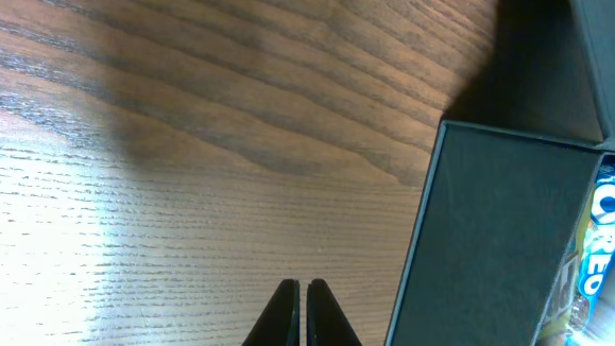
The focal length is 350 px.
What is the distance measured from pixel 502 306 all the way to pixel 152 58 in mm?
196

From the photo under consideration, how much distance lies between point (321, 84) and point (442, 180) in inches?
3.81

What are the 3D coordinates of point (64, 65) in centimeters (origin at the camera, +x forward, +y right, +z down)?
(11.5, -8.3, -3.7)

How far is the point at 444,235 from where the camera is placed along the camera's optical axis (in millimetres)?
204

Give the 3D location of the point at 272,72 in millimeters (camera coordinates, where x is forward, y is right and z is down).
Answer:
(149, -15, -43)

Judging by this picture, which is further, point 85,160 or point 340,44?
point 340,44

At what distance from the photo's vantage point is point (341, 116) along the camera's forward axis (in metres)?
0.171

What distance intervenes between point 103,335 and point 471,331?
0.603 feet

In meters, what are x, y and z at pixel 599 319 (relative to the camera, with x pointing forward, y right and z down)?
(0.284, 0.240, 0.121)

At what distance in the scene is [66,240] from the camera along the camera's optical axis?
0.131 m

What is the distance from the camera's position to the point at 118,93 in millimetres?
125

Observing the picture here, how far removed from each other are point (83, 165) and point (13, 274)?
0.160ft

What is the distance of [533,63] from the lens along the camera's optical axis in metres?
0.227

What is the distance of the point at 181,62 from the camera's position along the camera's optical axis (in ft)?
0.431

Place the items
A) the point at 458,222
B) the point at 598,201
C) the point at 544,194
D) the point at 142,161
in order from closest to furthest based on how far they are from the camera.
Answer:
the point at 142,161, the point at 544,194, the point at 458,222, the point at 598,201

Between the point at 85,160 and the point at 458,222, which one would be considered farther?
the point at 458,222

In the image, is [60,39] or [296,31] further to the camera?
[296,31]

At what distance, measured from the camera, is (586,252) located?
26.6 centimetres

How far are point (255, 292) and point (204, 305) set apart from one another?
0.026 metres

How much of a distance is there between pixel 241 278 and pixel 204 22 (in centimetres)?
11.8

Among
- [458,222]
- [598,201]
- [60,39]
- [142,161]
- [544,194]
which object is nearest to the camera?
[60,39]

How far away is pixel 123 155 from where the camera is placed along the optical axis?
0.132m

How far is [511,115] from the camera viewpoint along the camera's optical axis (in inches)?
9.12
